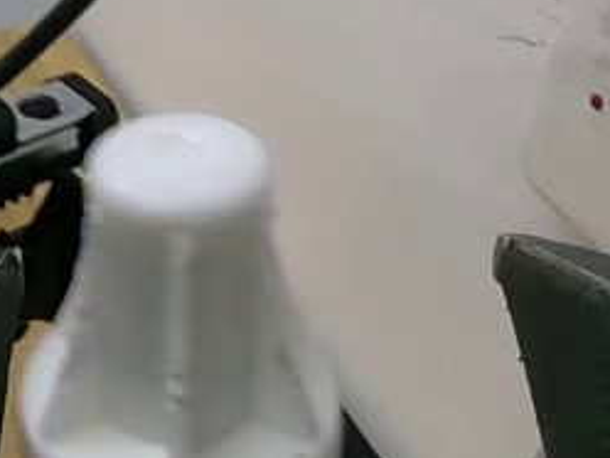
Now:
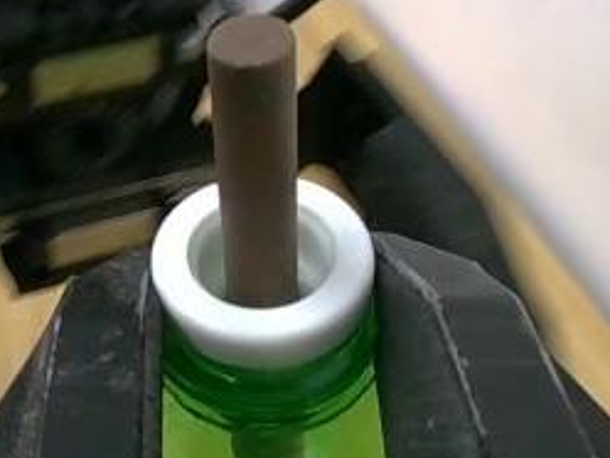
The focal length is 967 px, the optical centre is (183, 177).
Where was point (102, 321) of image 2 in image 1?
on the gripper
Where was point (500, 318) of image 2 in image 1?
on the gripper
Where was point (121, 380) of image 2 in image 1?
on the gripper
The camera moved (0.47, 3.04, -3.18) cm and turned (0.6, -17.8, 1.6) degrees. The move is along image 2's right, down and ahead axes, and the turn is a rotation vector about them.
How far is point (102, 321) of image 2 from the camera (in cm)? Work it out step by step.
Match in image 1: it moves with the camera, so can't triangulate
Estimated depth ≈ 8.1 cm
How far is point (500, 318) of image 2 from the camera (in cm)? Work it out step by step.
Match in image 1: it moves with the camera, so can't triangulate
Estimated depth ≈ 7.8 cm
